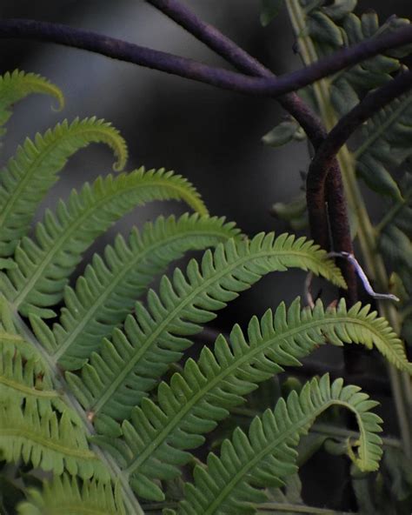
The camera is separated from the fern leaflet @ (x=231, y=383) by 0.35m.
